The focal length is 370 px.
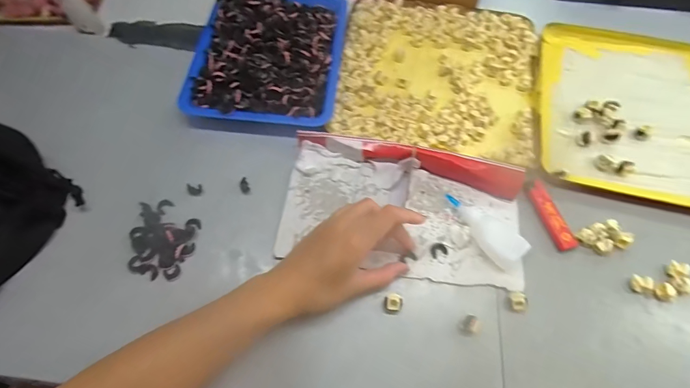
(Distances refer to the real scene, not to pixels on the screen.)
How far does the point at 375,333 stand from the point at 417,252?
0.284ft

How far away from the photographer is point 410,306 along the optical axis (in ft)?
1.114

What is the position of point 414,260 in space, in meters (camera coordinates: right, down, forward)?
(0.067, 0.064, 0.355)

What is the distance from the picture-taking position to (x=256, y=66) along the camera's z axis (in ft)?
1.341

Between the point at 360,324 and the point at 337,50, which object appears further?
the point at 337,50

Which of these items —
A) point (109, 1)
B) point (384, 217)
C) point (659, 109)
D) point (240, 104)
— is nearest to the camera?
point (384, 217)

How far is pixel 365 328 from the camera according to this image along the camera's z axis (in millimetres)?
329

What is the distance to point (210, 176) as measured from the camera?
390 millimetres

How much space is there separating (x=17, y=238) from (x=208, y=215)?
16.7cm

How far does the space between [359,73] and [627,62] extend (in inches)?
13.39

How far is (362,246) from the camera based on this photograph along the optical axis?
30.5cm

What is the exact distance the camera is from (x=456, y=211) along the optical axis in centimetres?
38.2

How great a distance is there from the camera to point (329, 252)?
30.0 centimetres

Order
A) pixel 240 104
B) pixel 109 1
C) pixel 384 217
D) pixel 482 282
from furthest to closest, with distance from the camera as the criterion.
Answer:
pixel 109 1 > pixel 240 104 > pixel 482 282 > pixel 384 217

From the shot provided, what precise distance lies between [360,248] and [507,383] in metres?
0.170

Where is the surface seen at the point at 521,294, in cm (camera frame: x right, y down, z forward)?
(15.9, 9.1, 33.1)

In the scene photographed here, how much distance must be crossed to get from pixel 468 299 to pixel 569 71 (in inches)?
12.44

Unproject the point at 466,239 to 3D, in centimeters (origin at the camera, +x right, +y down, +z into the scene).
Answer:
(11.8, 4.5, 36.0)

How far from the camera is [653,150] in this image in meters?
0.416

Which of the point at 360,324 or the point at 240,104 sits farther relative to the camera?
the point at 240,104

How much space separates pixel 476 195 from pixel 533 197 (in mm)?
56

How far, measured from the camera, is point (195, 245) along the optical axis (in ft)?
1.171

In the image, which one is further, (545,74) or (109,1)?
(109,1)
